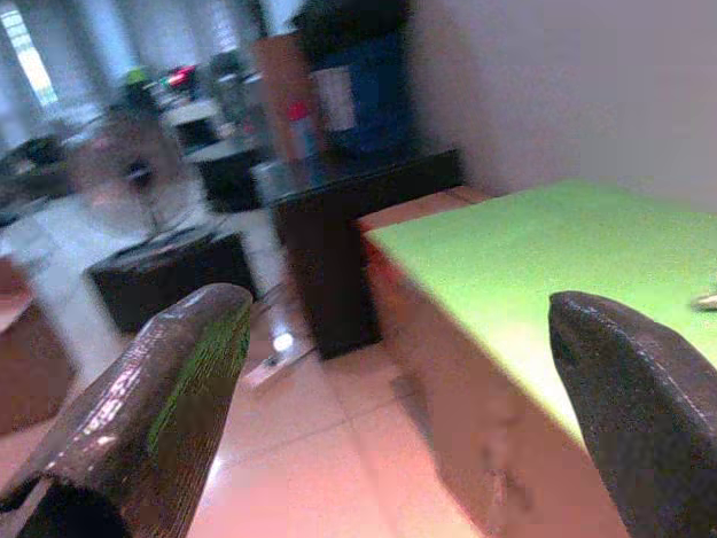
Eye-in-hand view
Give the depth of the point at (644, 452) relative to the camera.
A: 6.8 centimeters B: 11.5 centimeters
A: 6.8 centimeters
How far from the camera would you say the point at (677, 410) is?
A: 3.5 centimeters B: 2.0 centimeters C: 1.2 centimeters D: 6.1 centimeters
D: 6.1 centimeters
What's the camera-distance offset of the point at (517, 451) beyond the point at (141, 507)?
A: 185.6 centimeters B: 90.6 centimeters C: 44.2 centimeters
C: 44.2 centimeters
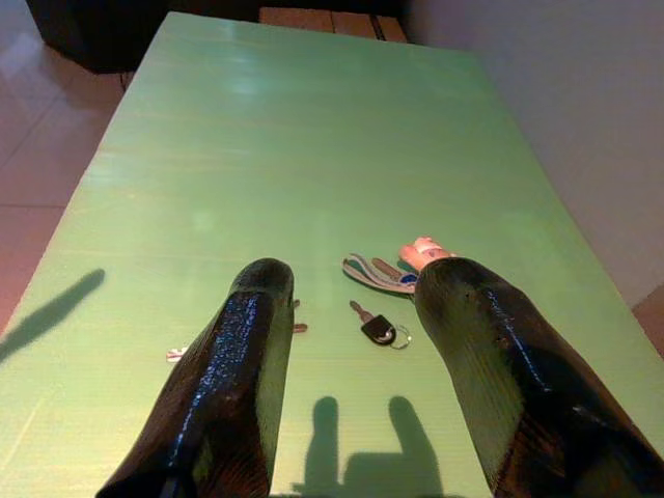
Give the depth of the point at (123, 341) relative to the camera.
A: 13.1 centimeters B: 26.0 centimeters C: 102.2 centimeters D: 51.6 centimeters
B: 26.0 centimeters
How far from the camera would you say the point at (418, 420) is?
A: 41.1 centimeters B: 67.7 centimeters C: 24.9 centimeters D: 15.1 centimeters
C: 24.9 centimeters
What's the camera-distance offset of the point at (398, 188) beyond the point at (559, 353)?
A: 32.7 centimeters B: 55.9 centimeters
A: 32.7 centimeters
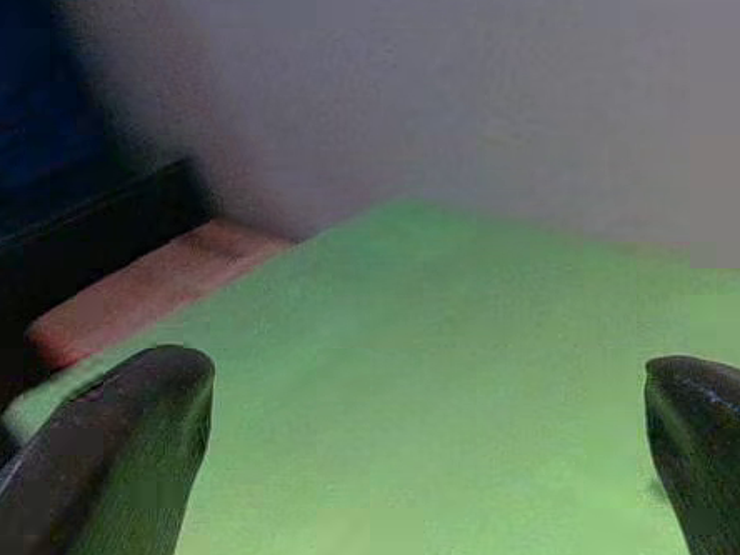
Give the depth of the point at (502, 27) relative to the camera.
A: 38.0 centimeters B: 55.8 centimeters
B: 55.8 centimeters
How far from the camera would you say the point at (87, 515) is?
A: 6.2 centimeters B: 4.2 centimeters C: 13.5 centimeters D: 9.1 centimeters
A: 6.2 centimeters
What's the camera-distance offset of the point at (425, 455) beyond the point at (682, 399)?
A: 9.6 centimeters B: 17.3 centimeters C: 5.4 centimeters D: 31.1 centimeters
D: 31.1 centimeters
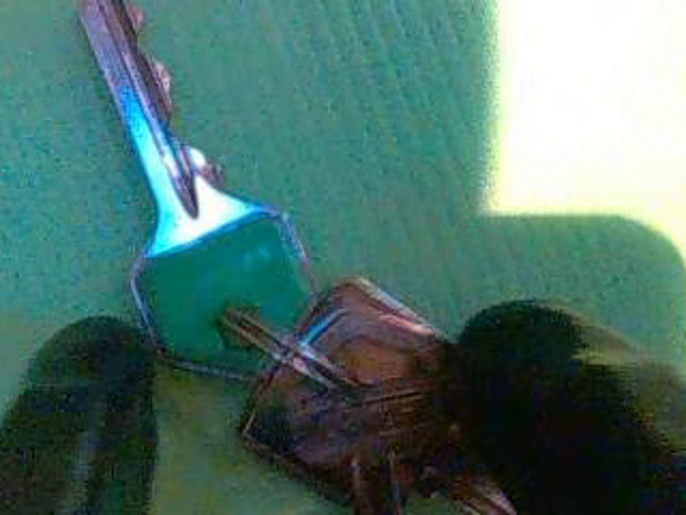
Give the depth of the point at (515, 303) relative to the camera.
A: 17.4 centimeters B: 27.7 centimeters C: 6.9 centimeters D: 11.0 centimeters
D: 11.0 centimeters
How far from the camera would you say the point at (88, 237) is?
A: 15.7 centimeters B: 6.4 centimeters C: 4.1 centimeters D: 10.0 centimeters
D: 10.0 centimeters
